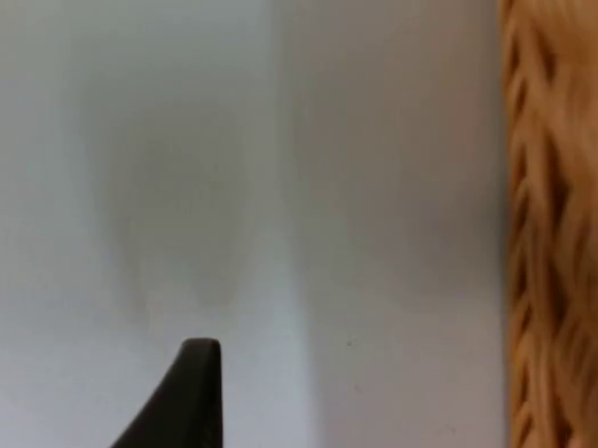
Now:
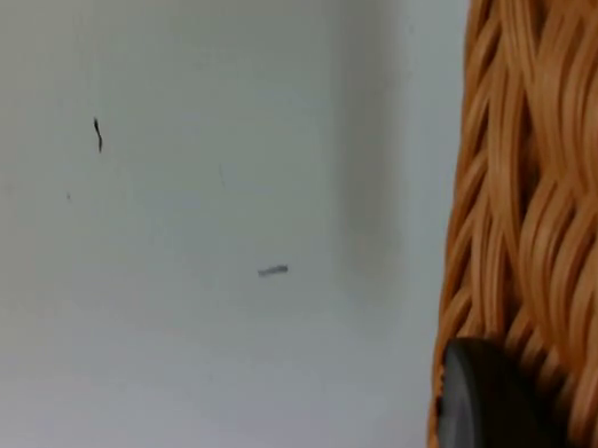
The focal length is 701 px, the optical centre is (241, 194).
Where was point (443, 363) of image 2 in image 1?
on the gripper
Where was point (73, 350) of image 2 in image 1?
out of view
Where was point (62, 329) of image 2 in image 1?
out of view
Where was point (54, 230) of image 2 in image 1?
out of view
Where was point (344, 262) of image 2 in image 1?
out of view
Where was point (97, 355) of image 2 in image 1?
out of view
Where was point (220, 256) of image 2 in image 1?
out of view
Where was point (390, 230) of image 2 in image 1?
out of view
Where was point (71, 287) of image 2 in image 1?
out of view
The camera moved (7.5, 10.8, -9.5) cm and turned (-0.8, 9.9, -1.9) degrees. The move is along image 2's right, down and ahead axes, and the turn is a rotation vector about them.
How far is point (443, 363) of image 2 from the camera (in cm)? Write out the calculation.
Match in image 1: it moves with the camera, so can't triangulate
Estimated depth ~ 13.1 cm
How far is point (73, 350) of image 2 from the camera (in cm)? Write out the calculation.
Match in image 1: out of view, so can't triangulate
Estimated depth ~ 28.5 cm
